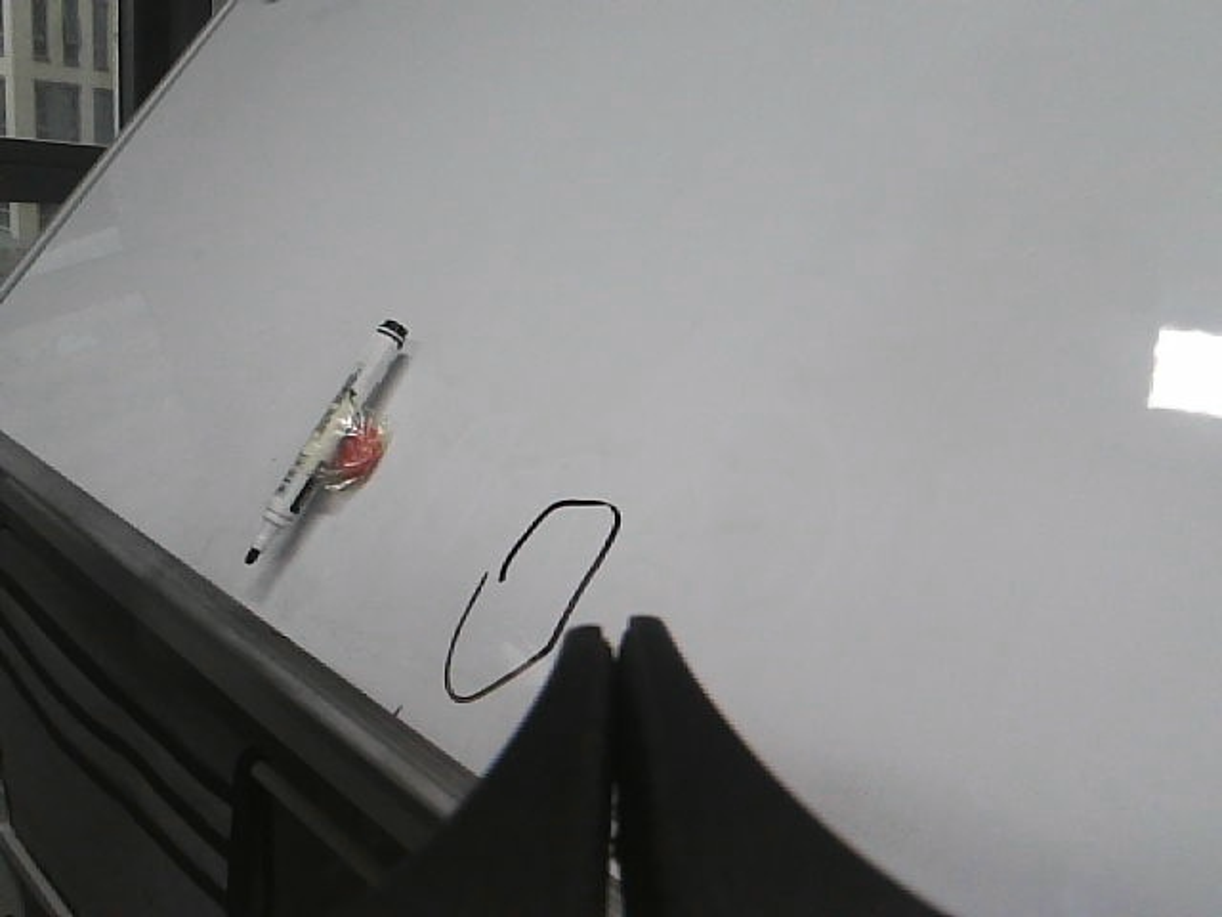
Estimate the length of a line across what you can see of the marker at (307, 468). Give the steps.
Actual span ≈ 13.8 cm
Endpoints: (248, 564), (397, 324)
Apparent span = √((397 - 248)² + (564 - 324)²) = 282 px
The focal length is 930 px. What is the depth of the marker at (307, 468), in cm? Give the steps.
Distance = focal length · actual span / apparent span = 930 · 13.8 / 282 = 45.5 cm
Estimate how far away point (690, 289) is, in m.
0.424
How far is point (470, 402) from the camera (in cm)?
45.6
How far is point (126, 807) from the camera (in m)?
0.659
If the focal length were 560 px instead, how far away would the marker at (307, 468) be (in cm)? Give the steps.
Distance = focal length · actual span / apparent span = 560 · 13.8 / 282 = 27.4 cm
